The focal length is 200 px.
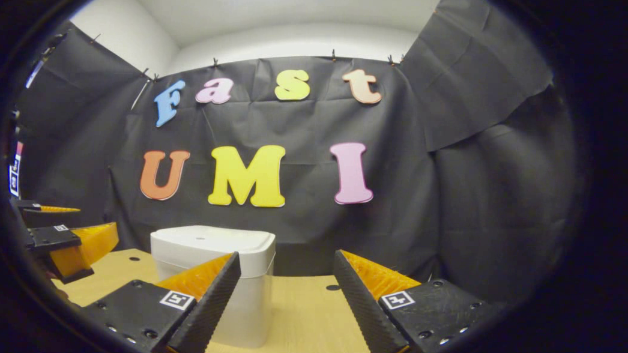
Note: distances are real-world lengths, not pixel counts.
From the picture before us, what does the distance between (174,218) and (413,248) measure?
1141 mm

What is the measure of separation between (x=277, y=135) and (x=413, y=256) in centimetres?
92.2

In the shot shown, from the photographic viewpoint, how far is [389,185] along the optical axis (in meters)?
0.809

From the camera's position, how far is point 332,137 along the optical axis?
2.844 ft

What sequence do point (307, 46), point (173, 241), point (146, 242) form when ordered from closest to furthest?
point (173, 241) < point (146, 242) < point (307, 46)

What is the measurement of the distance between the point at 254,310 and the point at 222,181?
679 mm

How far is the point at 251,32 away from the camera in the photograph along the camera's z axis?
5.419 ft

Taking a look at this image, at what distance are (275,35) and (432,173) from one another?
2249mm

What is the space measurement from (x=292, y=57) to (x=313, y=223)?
113.4 cm

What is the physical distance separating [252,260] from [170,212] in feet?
2.516

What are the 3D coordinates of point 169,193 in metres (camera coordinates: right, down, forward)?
(-0.702, 0.103, 0.733)

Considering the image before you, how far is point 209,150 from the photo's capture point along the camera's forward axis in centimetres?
81.1

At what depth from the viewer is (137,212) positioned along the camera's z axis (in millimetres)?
667

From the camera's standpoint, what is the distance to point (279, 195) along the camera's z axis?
0.786 m

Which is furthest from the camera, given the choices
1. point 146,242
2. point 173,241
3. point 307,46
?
point 307,46

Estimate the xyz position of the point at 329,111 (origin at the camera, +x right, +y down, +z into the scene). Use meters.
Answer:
(0.086, -0.367, 0.902)

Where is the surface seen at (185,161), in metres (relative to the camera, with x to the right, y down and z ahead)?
(-0.634, -0.084, 0.788)

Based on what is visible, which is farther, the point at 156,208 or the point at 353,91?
the point at 353,91

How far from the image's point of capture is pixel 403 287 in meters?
0.085

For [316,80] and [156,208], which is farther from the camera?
[316,80]

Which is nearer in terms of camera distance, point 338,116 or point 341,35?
point 338,116

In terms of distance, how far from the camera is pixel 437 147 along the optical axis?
73.8 centimetres

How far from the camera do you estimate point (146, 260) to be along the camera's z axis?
1.829ft
